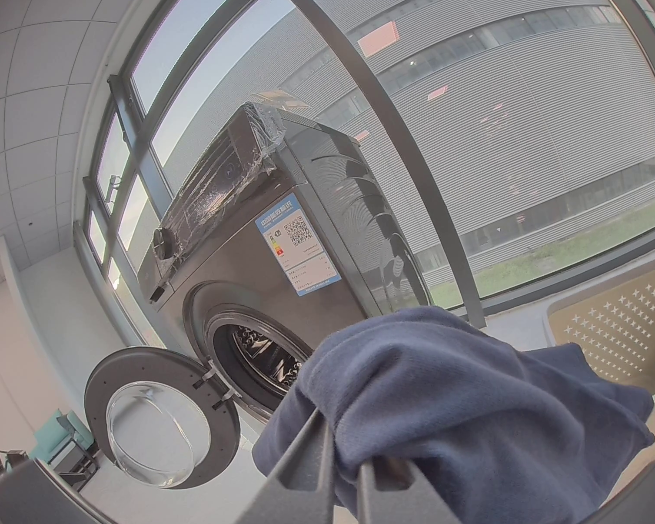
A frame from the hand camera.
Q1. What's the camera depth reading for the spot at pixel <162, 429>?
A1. Approx. 39.0cm.

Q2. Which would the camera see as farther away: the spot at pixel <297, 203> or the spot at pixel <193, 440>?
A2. The spot at pixel <193, 440>.

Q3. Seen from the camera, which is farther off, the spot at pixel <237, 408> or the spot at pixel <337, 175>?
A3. The spot at pixel <237, 408>.

